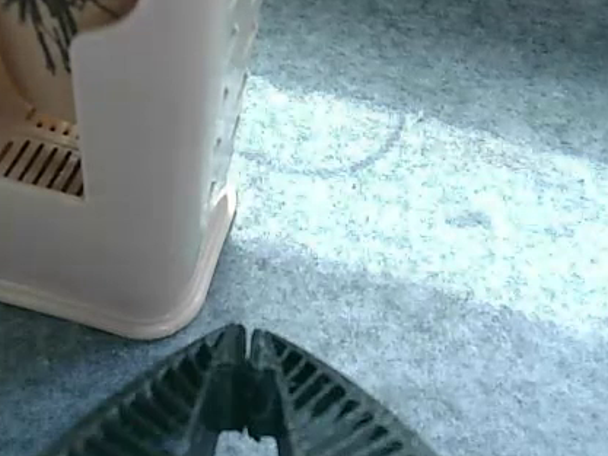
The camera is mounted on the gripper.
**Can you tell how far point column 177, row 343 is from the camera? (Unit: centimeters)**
19.1

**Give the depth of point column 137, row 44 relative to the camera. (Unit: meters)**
0.110

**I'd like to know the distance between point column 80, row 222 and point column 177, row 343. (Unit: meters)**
0.053

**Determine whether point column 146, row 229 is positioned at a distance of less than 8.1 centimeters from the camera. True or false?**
False.

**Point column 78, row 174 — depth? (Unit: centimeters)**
14.8

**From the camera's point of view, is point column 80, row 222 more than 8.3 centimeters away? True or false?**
True.

